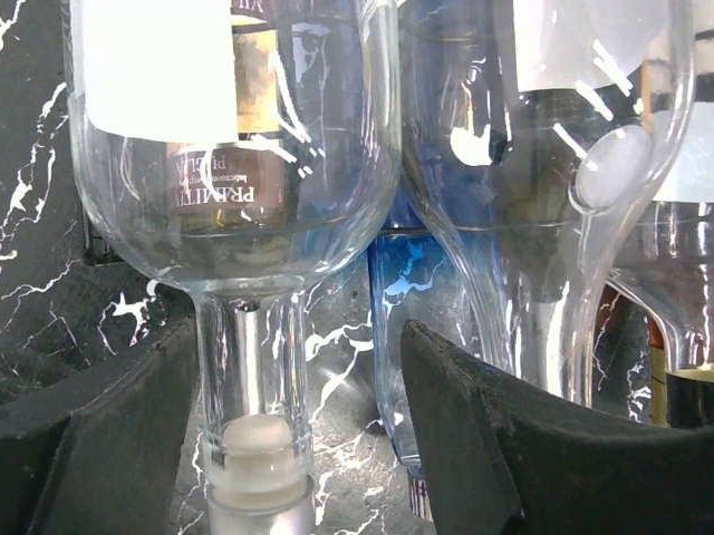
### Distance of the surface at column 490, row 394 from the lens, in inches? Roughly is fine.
4 in.

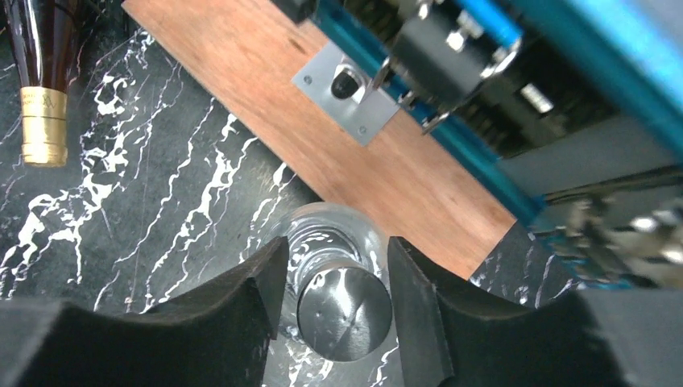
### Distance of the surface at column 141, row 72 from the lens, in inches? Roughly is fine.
14 in.

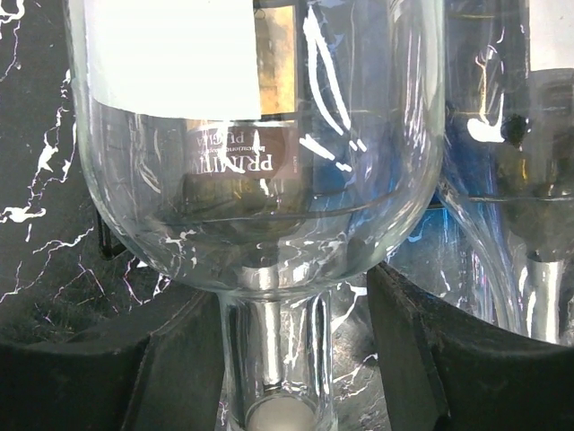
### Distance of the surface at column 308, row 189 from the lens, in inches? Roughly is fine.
4 in.

